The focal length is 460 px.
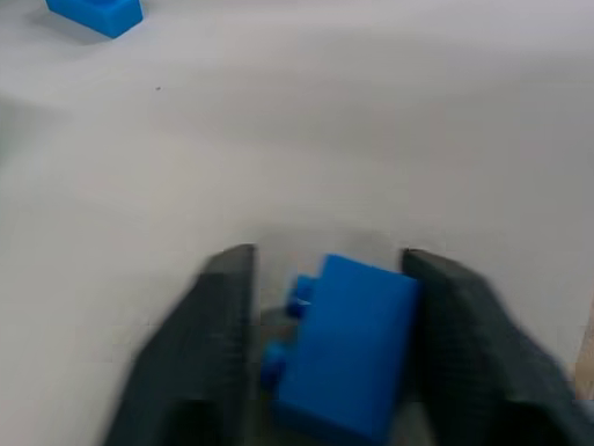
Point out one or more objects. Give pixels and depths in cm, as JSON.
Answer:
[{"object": "small blue studded plastic brick", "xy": [344, 349], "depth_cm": 8.3}]

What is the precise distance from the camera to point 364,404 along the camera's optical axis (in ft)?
0.254

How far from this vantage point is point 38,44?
6.21 inches

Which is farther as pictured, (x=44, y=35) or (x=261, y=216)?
(x=44, y=35)

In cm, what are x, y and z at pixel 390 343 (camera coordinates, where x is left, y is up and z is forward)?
(-1.7, -2.2, 8.4)

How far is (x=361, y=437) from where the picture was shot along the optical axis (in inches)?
2.97

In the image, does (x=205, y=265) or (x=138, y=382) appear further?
(x=205, y=265)

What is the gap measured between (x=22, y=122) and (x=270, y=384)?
0.106 meters

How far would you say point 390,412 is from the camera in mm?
78

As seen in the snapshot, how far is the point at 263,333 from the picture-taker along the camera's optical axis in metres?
0.094

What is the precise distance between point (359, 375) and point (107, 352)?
0.048m

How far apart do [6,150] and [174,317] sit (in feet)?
0.275

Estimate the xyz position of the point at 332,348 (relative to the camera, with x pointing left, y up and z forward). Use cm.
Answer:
(-0.7, -2.3, 8.3)

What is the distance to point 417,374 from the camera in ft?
0.300

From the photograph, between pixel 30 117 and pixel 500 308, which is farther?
pixel 30 117

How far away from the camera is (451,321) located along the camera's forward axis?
0.254 feet

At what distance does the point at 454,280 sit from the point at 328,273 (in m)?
0.026

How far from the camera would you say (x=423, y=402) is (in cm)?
7.9
